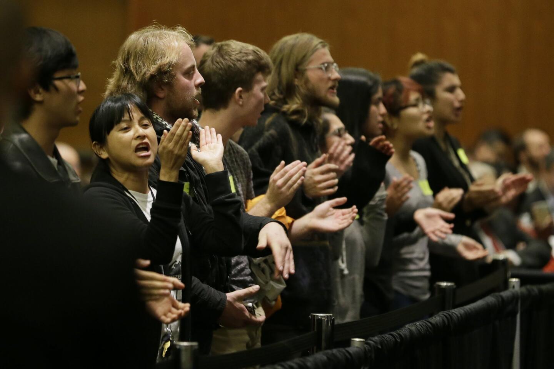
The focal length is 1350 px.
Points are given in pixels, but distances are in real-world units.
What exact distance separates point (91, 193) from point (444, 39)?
39.8 ft

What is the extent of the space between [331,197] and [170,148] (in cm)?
277

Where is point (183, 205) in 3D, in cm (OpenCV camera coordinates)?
(-30, 7, 432)

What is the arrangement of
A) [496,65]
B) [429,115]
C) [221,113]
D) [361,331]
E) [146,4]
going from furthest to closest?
[496,65]
[146,4]
[429,115]
[221,113]
[361,331]

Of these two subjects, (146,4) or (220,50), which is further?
(146,4)

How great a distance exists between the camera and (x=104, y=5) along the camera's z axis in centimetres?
1177

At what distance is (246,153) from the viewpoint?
217 inches

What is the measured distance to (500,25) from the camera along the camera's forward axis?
16.6m

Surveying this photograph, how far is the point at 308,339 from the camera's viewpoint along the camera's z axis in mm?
3925

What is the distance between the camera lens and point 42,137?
17.3 feet

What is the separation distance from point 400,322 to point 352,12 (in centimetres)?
965

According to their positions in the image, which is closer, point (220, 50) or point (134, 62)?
point (134, 62)

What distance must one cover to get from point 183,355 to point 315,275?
2.76 m

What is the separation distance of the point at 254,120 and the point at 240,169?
0.69 ft

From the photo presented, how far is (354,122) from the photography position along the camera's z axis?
7085 mm

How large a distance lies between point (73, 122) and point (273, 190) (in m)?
0.92

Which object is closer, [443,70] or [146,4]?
[443,70]

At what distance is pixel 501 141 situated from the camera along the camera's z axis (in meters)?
15.0

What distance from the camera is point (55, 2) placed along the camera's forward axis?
38.0 ft

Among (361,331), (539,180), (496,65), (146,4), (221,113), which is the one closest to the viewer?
(361,331)

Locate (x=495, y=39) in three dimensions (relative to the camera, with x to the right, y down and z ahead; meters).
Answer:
(2.69, -1.78, 16.58)

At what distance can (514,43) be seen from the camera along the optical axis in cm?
1700

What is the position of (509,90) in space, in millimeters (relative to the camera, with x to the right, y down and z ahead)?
(2930, -1180, 17015)
